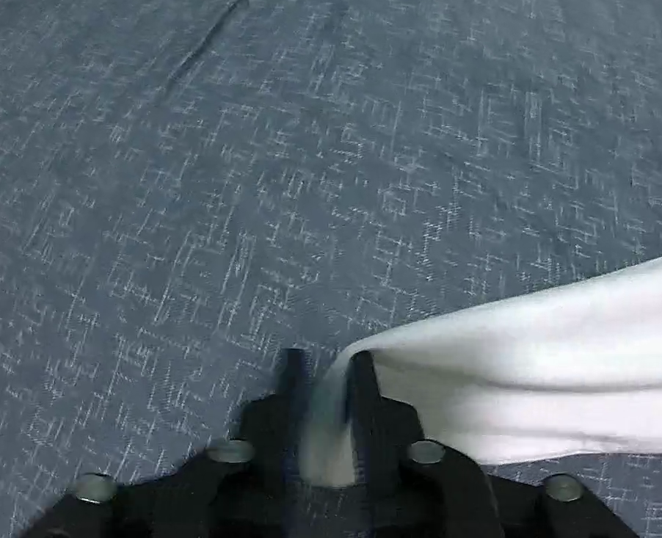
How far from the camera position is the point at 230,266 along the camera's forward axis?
20.7 cm

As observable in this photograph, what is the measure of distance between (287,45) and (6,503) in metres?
0.31

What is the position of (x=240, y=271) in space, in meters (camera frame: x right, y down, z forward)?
(-0.042, 0.002, 0.206)

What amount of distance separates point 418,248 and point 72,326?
0.564 ft

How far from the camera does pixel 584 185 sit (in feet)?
0.72

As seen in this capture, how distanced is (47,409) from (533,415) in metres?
0.22

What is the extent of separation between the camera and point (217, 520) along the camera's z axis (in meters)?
0.07

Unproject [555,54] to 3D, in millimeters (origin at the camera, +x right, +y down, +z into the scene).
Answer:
(154, -143, 257)

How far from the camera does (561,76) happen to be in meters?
0.25

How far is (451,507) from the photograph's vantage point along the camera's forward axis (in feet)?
0.22

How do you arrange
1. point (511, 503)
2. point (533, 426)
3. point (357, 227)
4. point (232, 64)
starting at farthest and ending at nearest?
1. point (232, 64)
2. point (357, 227)
3. point (533, 426)
4. point (511, 503)

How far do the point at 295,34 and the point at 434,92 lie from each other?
101 millimetres

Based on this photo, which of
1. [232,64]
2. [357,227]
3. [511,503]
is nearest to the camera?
[511,503]

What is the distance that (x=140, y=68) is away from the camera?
26.0 centimetres

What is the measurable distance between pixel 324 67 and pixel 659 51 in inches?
10.66

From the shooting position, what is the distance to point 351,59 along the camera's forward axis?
0.26 metres

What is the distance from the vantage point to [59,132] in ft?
0.79

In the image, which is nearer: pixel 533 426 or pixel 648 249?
pixel 533 426

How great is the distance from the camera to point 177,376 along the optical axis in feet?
0.62

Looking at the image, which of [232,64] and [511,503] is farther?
[232,64]

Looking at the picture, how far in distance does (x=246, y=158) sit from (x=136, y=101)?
0.09 meters

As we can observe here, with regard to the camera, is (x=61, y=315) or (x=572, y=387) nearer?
(x=572, y=387)

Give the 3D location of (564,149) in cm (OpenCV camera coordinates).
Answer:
(13.3, -6.6, 22.8)
